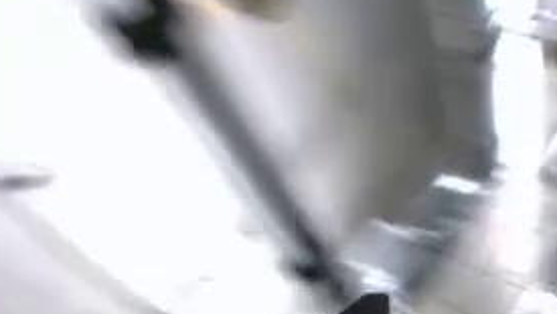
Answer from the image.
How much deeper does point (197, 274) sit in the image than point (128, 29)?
The range offset of point (197, 274) beyond point (128, 29) is 1.9 ft.
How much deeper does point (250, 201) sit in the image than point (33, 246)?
The range offset of point (250, 201) beyond point (33, 246) is 1.8 ft.
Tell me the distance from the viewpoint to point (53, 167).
The camera sees point (53, 167) at a depth of 7.5 ft.
